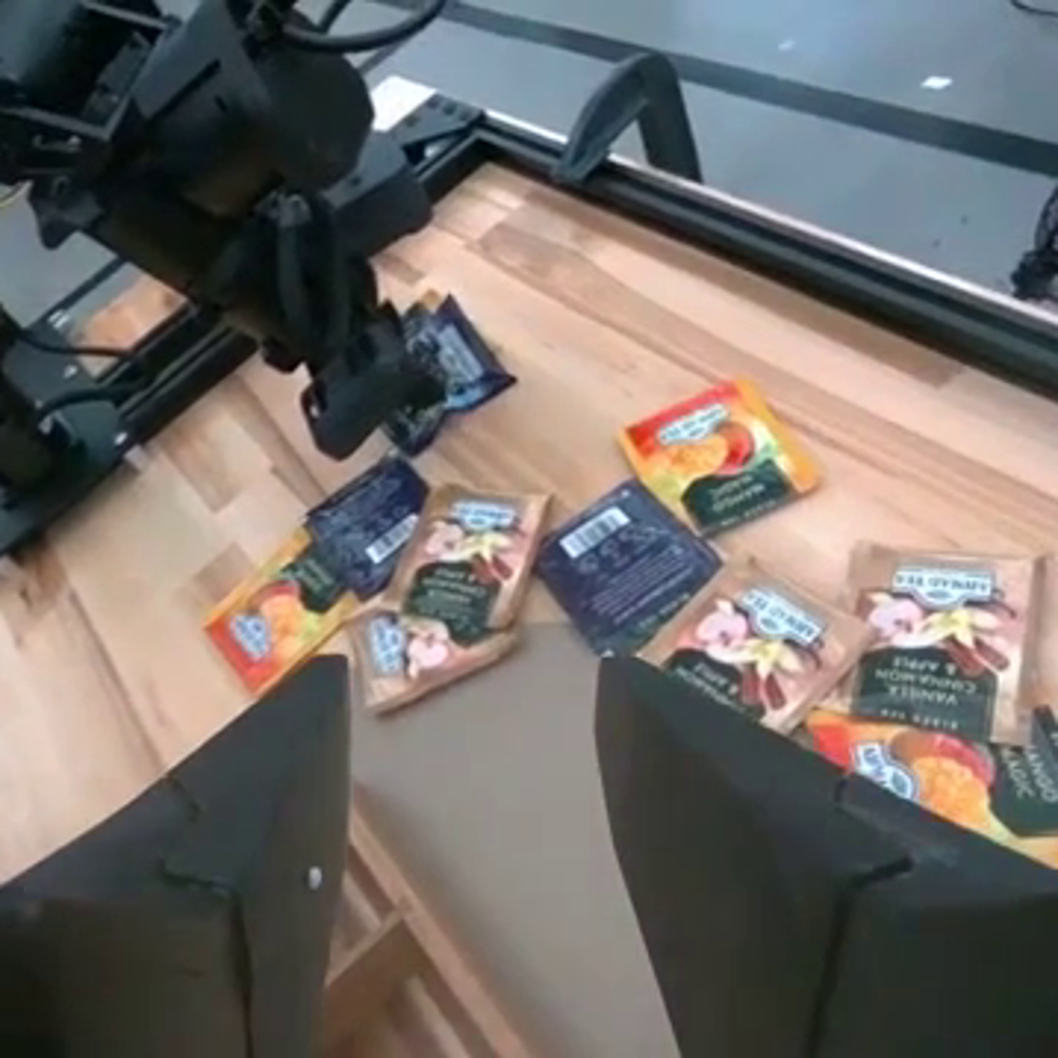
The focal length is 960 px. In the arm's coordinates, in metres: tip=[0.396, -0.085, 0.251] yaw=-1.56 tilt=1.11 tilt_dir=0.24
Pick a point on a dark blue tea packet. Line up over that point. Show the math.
Dark blue tea packet: pixel (626, 561)
Where the gripper would land: below the image
Offset right in the image ≈ -0.015 m
Offset up in the image ≈ 0.202 m
Image right, in the arm's axes = (cos(yaw), sin(yaw)) = (cos(-1.56), sin(-1.56)) = (0.011, -1.000)
Image up, in the arm's axes = (-sin(yaw), cos(yaw)) = (1.000, 0.011)
Move = offset right × image right + offset up × image up = -0.015 × (0.011, -1.000) + 0.202 × (1.000, 0.011) = (0.202, 0.017) m
Target = tip + move = (0.396, -0.085) + (0.202, 0.017) = (0.598, -0.068) m
Distance to move = √(0.202² + 0.017²) = 0.203 m
Lined up before the move (within 0.02 m)? 0.203 ≥ 0.02, so no
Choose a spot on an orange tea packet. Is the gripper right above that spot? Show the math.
Orange tea packet: pixel (287, 605)
Where the gripper would land: below the image
Offset right in the image ≈ -0.185 m
Offset up in the image ≈ 0.228 m
Image right, in the arm's axes = (cos(yaw), sin(yaw)) = (cos(-1.56), sin(-1.56)) = (0.011, -1.000)
Image up, in the arm's axes = (-sin(yaw), cos(yaw)) = (1.000, 0.011)
Move = offset right × image right + offset up × image up = -0.185 × (0.011, -1.000) + 0.228 × (1.000, 0.011) = (0.226, 0.188) m
Target = tip + move = (0.396, -0.085) + (0.226, 0.188) = (0.622, 0.103) m
Distance to move = √(0.226² + 0.188²) = 0.294 m
Lined up (within 0.02 m)? 0.294 ≥ 0.02, so no
